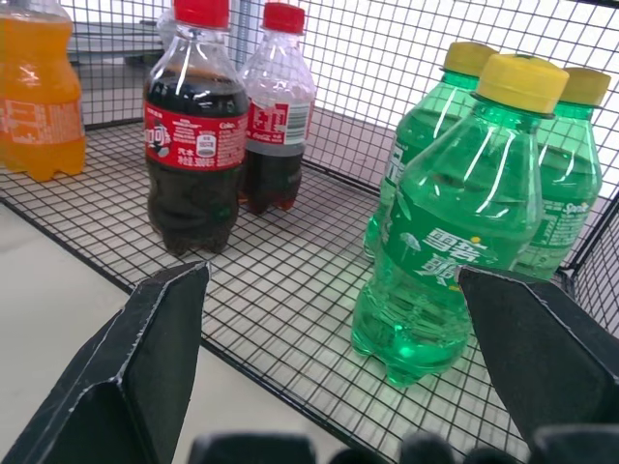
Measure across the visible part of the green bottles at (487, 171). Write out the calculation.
Physical size ≈ 15.2 cm
Opposite edges: (375, 355), (553, 65)
Size in the image = sqrt((553 - 375)^2 + (355 - 65)^2) = 340 px
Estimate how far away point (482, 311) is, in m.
0.092
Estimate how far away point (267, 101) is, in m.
0.285
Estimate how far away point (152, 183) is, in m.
0.243
